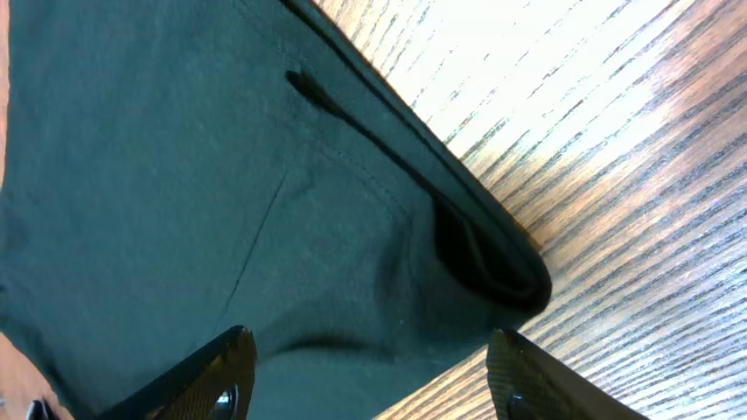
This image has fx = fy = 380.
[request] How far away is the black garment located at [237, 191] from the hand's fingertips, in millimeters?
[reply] 129 millimeters
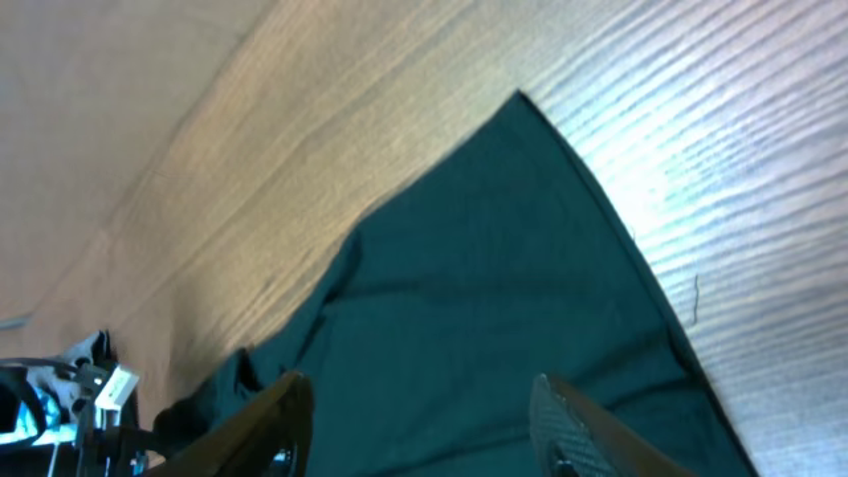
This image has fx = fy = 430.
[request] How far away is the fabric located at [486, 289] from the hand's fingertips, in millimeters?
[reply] 238 millimeters
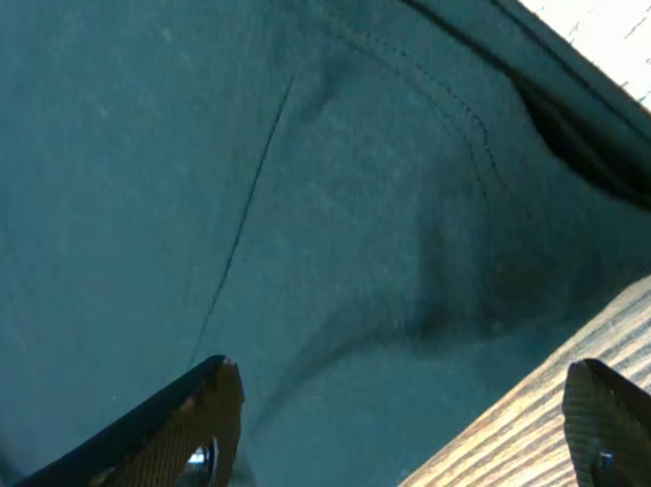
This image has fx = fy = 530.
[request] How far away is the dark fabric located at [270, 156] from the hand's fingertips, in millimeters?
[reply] 107 millimeters
